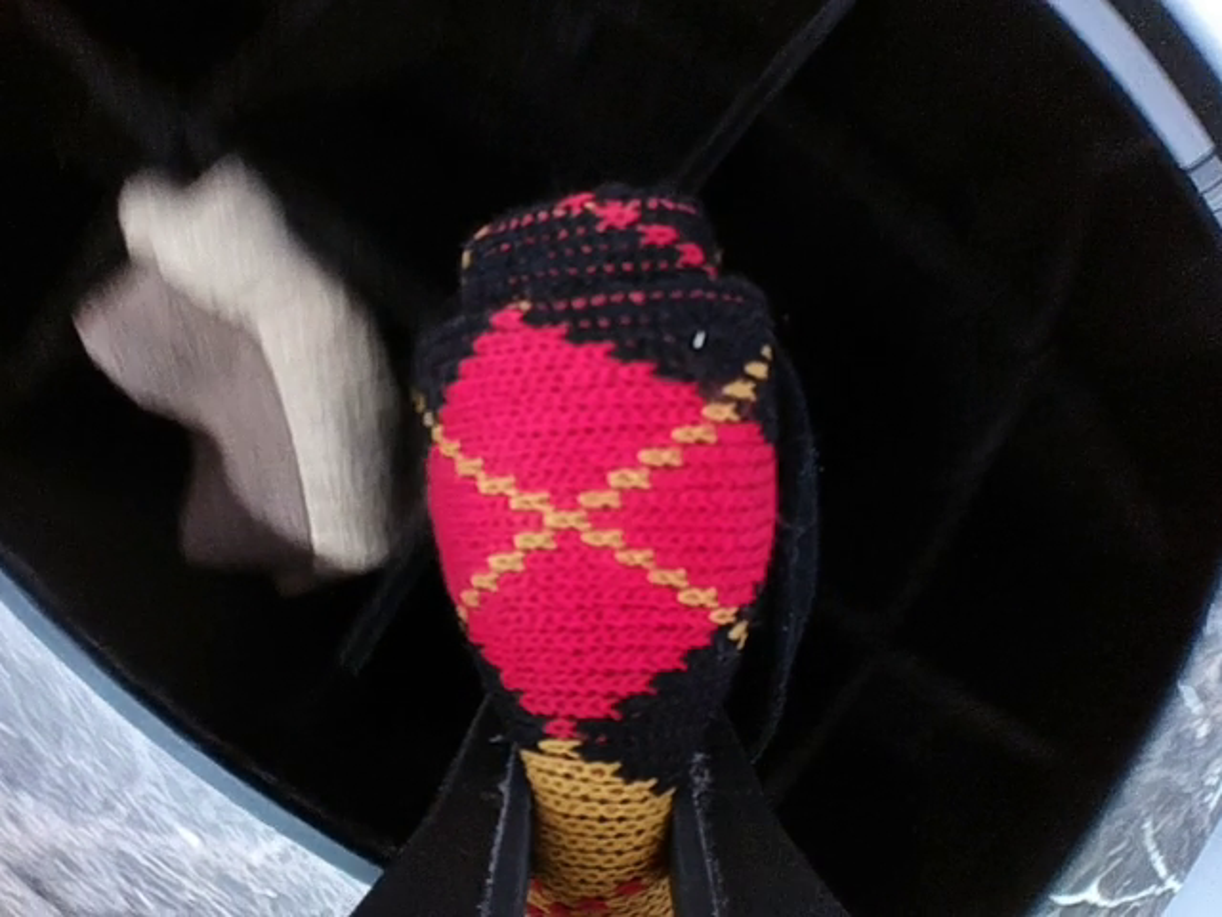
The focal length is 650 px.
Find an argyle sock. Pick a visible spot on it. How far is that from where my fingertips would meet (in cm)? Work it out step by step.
Where the fingertips would meet: at (600, 693), depth ≈ 8.1 cm
Argyle sock: at (596, 400), depth ≈ 5.4 cm
Forward = object depth - fingertip depth = 5.4 - 8.1 = -2.7 cm
Right of the fingertips ≈ -0.1 cm
Down from the fingertips ≈ -3.5 cm
Total distance = √(forward² + right² + down²) = √((-2.7)² + (-0.1)² + (-3.5)²) = 4.4 cm
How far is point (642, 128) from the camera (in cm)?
12.1
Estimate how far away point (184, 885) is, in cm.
15.2
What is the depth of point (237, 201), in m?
0.097
